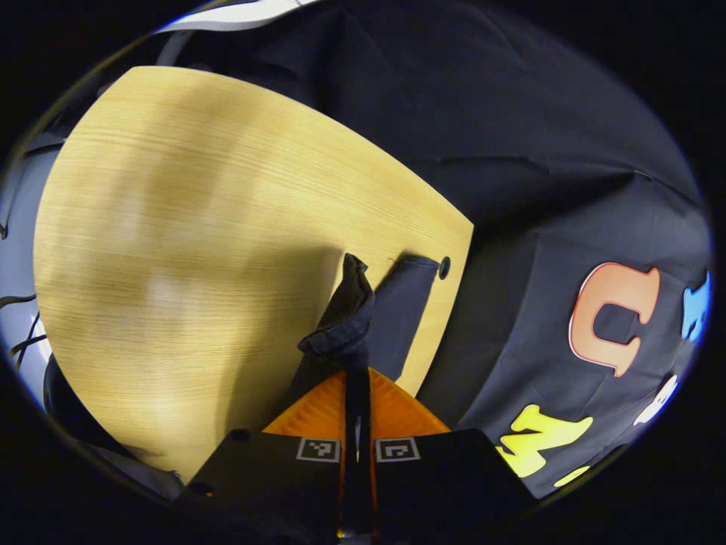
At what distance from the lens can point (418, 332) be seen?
55.0 cm

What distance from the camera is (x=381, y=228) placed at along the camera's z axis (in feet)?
1.137

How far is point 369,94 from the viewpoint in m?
0.542

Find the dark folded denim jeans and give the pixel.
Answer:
(351,318)

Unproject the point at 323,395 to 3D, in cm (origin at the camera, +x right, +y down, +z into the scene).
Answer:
(-2.1, 7.3, 11.0)

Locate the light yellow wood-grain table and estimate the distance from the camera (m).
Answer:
(196, 250), 0.177 m

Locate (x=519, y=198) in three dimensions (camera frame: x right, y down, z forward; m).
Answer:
(0.456, -0.246, 0.570)

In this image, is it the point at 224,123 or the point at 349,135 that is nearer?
the point at 224,123

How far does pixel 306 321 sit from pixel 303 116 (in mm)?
277

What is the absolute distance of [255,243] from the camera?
21.9 cm

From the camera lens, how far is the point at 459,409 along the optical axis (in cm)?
62.0

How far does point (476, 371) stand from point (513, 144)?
2.397ft

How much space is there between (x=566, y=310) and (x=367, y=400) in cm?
59.3

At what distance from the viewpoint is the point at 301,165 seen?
22.6 centimetres

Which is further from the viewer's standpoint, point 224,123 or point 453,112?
point 453,112

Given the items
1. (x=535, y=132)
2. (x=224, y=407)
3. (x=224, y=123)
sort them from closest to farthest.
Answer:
(x=224, y=123), (x=224, y=407), (x=535, y=132)

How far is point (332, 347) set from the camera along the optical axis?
0.146m

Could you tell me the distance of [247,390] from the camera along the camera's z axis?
0.251m

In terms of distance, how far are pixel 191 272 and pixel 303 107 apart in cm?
22.3
